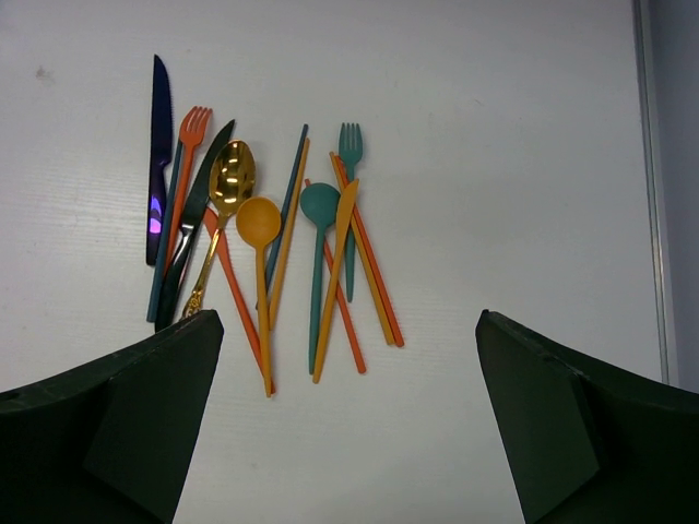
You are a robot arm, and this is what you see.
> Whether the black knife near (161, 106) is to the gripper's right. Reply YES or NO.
NO
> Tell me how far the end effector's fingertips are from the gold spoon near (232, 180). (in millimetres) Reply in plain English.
It's 267mm.
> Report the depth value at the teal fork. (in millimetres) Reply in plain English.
Somewhere near 410mm.
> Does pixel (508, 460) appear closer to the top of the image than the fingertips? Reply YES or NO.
NO.
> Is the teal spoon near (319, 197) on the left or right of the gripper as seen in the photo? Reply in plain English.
Pretty sure it's left.
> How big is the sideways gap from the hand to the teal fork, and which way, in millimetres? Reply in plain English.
Something like 3mm right.
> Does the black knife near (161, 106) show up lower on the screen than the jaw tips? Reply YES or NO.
NO.
